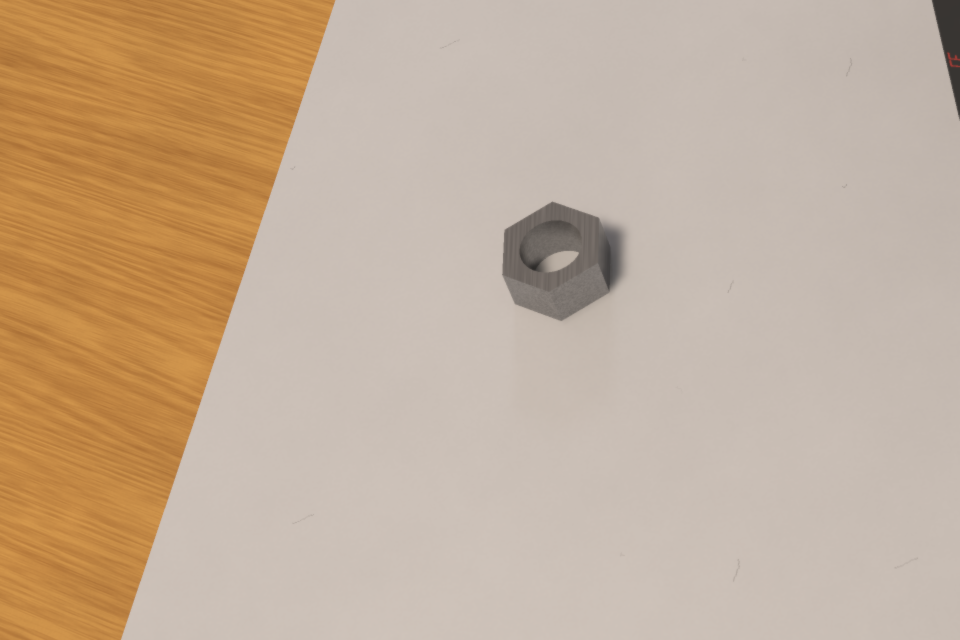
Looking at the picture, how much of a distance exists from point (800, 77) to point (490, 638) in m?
0.138

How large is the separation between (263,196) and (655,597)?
1.555 ft

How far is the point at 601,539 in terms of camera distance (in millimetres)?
603

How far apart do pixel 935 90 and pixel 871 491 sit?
9.4 cm

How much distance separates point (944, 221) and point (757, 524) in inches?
2.93

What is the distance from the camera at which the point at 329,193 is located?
2.200ft

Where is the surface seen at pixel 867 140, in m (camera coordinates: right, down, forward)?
(0.077, -0.036, 0.641)

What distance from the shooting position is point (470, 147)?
66.8cm

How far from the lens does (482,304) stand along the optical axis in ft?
2.109

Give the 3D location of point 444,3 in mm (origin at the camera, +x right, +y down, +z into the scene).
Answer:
(-8, -68, 693)

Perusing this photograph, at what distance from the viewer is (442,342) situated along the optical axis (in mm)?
640

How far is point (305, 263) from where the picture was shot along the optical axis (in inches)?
26.03

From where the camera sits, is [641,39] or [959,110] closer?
[959,110]

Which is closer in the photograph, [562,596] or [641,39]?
[562,596]

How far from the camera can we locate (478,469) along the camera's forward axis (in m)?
0.620

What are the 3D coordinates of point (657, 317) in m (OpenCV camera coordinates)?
(0.035, 0.000, 0.630)

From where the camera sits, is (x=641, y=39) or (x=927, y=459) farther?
(x=641, y=39)

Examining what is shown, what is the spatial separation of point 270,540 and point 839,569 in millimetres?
112

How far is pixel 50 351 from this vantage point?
1032 mm

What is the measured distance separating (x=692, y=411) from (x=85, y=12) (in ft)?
1.795

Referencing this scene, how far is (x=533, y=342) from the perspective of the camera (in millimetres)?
634
